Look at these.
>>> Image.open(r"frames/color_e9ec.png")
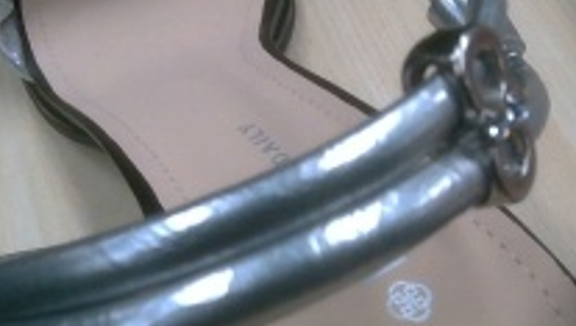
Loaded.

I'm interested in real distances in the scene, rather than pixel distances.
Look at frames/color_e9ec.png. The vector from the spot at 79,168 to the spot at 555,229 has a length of 129 mm.
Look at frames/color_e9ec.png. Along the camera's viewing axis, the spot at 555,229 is 153 mm out.
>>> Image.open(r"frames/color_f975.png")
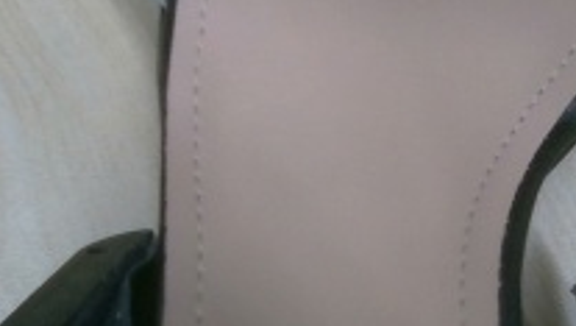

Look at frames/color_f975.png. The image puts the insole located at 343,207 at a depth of 104 mm.
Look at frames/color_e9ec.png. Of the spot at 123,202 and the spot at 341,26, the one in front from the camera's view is the spot at 123,202.
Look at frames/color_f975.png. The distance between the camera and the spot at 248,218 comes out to 105 mm.
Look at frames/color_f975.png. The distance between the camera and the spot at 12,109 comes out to 119 mm.
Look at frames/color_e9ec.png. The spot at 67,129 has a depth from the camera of 174 mm.
